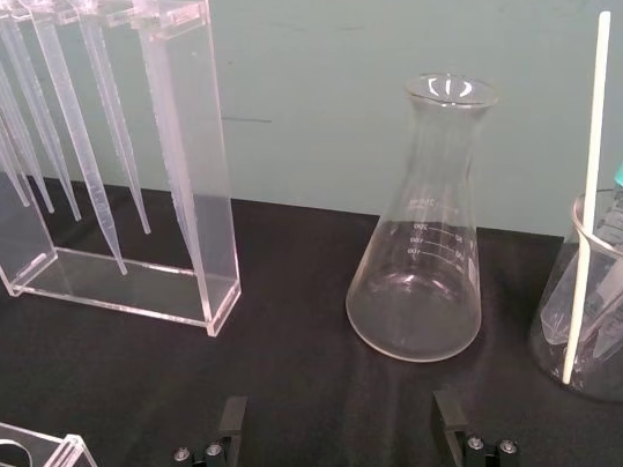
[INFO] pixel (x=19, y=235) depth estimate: 12.1 inches
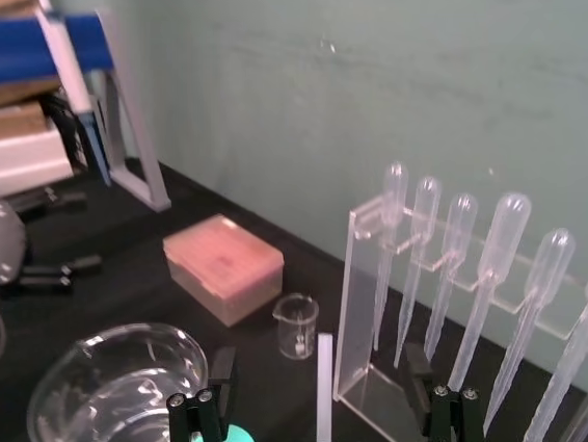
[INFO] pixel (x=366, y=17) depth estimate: 25.8 inches
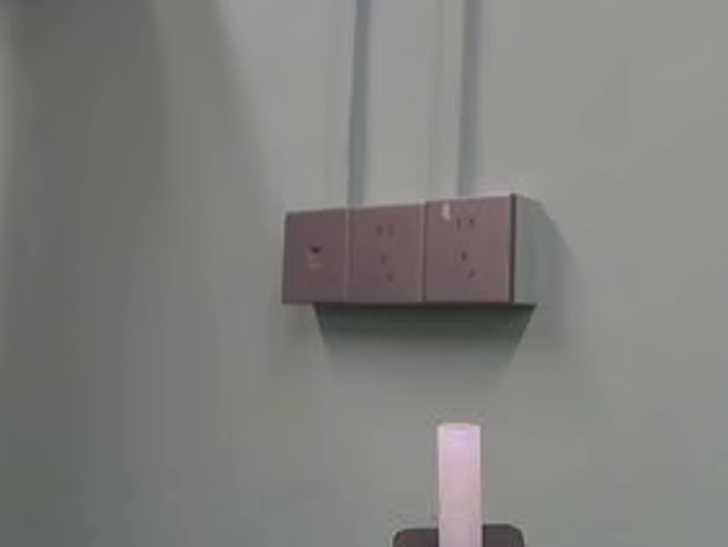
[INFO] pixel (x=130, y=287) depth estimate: 47.0 inches
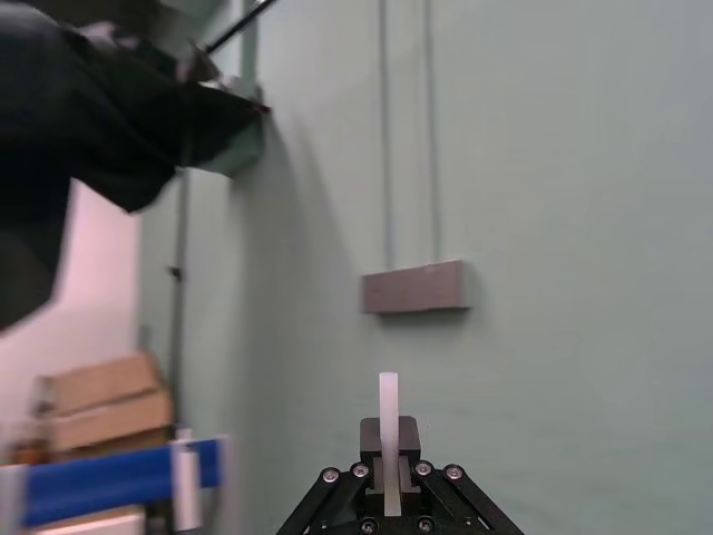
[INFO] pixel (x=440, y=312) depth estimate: 33.4 inches
